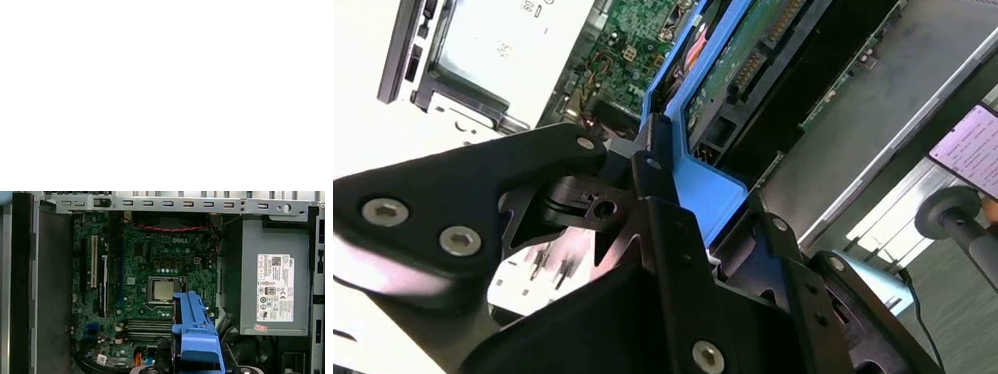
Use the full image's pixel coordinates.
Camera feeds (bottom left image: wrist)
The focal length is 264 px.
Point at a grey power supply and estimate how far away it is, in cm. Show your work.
Position in the image: (274, 285)
Edges: (264, 334), (267, 227)
Size in the image = sqrt((267 - 264)**2 + (334 - 227)**2) = 107 px
Physical size ~ 12.3 cm
Depth = focal length * physical size / size in the image = 264 * 12.3 / 107 = 30.3 cm
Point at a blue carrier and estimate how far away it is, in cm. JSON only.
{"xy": [194, 338], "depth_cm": 12.4}
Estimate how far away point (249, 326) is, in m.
0.302
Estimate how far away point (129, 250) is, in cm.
44.3
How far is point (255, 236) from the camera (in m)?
0.302
